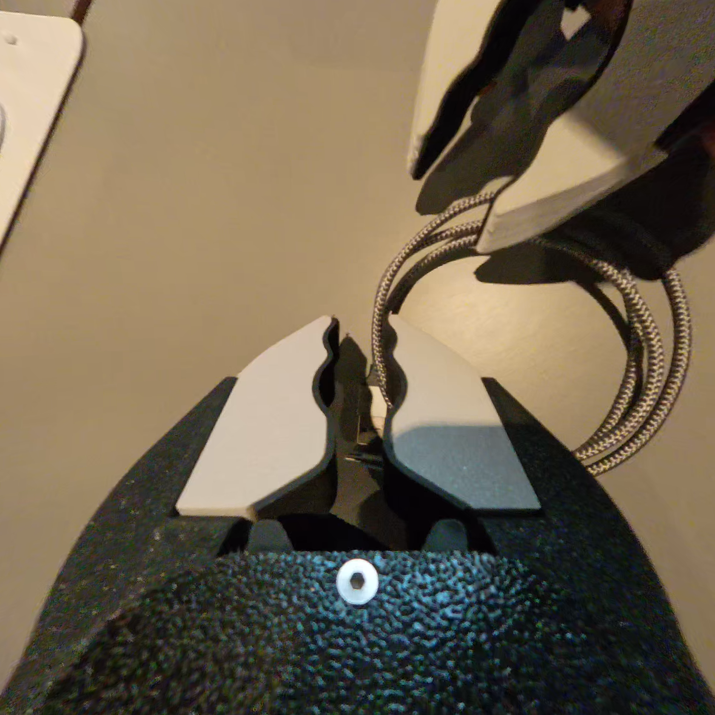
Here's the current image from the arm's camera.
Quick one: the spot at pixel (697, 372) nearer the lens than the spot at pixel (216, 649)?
No.
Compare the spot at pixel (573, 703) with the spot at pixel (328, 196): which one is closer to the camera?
It looks like the spot at pixel (573, 703) is nearer.
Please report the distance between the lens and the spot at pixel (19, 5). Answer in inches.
11.1 inches or so.
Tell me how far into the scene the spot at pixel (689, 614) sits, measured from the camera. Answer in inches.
It's roughly 4.4 inches from the lens.
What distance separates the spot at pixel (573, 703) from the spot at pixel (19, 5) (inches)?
Straight line: 20.2 inches.
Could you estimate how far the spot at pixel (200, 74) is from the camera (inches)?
Its depth is about 8.2 inches.
